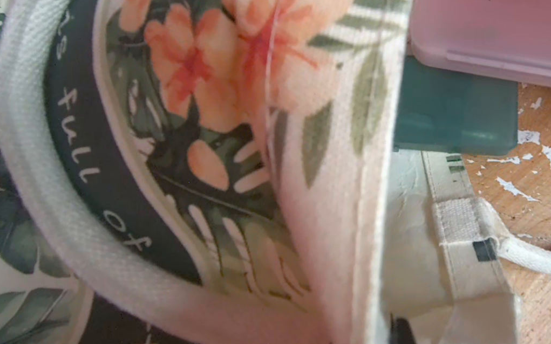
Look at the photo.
[request] In this picture, how far from the camera is point (352, 168)? Reply in plain English.
[reply] From the lens, point (352, 168) is about 3.3 in away.
[request] For point (433, 193) and point (521, 34), whose distance to the camera is larger? Reply in plain English.
[reply] Of point (433, 193) and point (521, 34), the camera is farther from point (433, 193).
[request] Depth-wise, which is further back, point (435, 175) or point (28, 63)? Reply in plain English.
[reply] Of the two, point (435, 175) and point (28, 63), the farther is point (435, 175).
